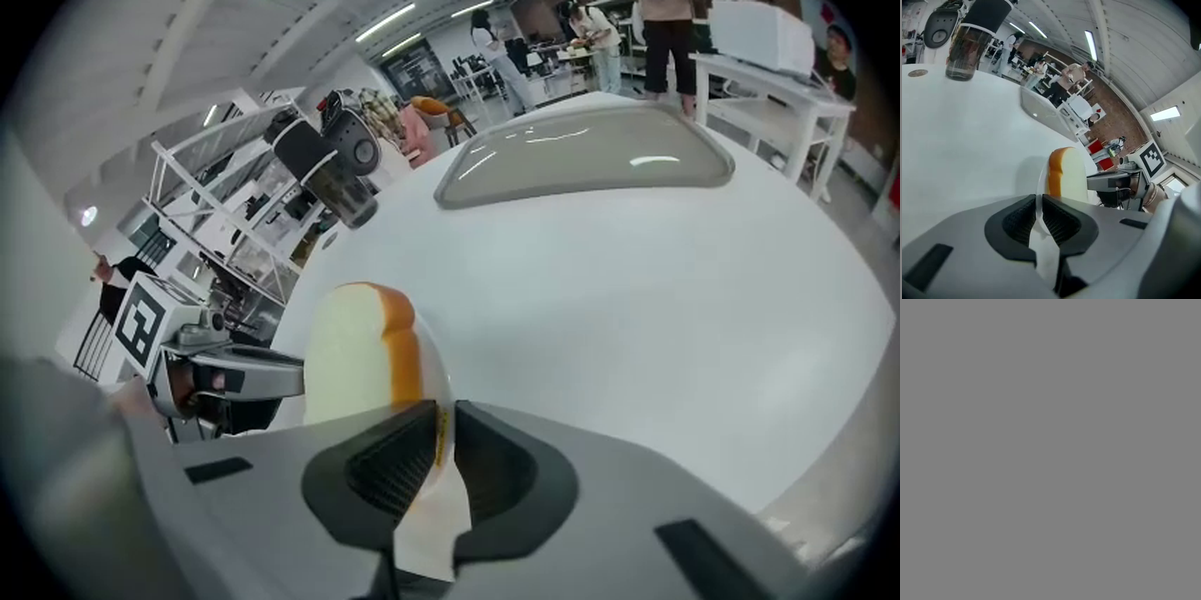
<question>If you measured from the camera, would the surface at <1018, 128> or the surface at <985, 137> be closer?</question>
<answer>The surface at <985, 137>.</answer>
<question>For this image, determine the depth of the surface at <1094, 80>. Answer in m. No need to be exact.</question>
<answer>About 3.24 metres.</answer>
<question>Range to the surface at <1118, 127> (m)? No need to be exact.</question>
<answer>About 3.25 metres.</answer>
